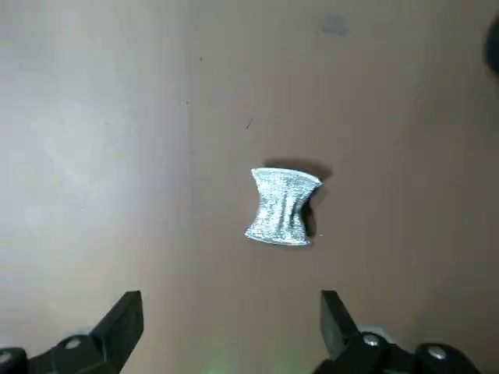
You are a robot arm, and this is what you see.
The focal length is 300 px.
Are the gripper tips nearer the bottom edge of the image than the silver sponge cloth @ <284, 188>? Yes.
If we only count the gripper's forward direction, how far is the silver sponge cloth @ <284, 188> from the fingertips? It's 249 millimeters.
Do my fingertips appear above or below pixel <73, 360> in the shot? In the shot, the fingertips are above pixel <73, 360>.
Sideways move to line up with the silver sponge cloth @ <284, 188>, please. 53 millimeters right or so.
